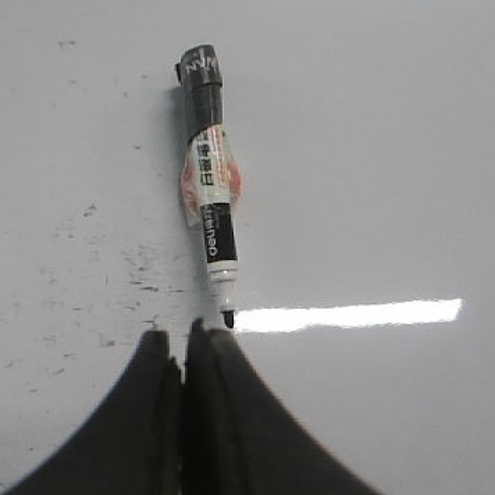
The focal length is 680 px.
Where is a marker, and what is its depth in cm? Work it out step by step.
Location: (212, 181)
Opposite edges: (204, 45), (215, 296)
Apparent span = sqrt((215 - 204)^2 + (296 - 45)^2) = 251 px
True span ≈ 12.2 cm
Depth = focal length * true span / apparent span = 680 * 12.2 / 251 = 33.1 cm
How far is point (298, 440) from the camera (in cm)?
8.5
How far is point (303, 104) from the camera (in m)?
0.36
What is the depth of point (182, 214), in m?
0.34
